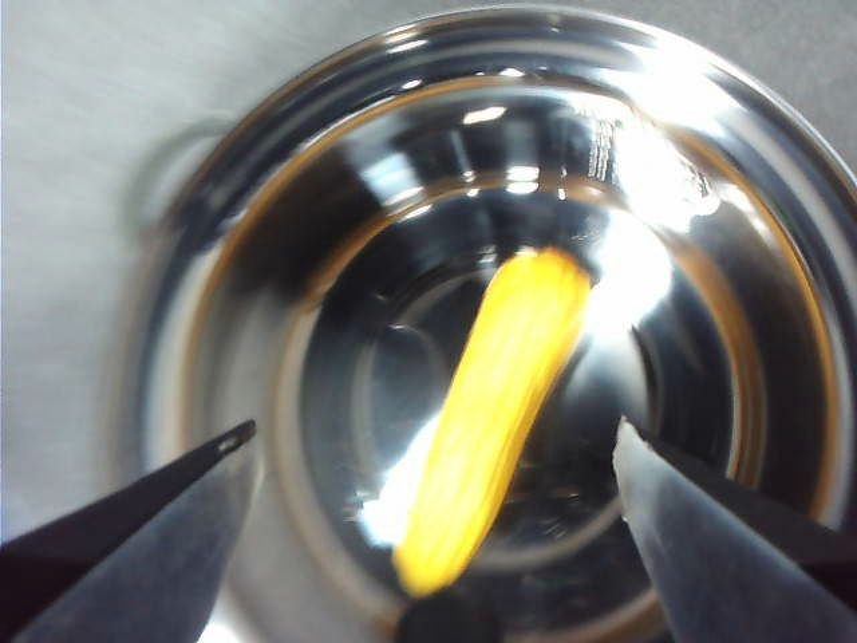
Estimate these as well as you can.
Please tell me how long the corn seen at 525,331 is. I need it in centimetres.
14.5
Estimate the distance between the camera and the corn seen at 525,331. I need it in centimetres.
23.6
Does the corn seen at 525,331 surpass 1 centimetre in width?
Yes.
